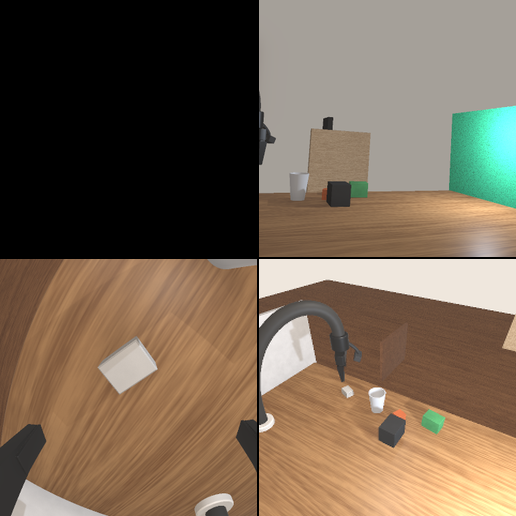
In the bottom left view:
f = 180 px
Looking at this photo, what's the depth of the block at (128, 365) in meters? 0.181 metres.
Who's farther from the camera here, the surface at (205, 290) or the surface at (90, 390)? The surface at (90, 390).
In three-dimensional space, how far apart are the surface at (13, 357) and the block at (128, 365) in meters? 1.216 metres.
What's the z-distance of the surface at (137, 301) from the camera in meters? 0.184 metres.
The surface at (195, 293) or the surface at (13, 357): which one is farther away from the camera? The surface at (13, 357).
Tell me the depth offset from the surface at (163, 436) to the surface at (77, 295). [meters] -0.068 metres.
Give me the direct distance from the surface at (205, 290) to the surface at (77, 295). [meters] 0.146 metres.
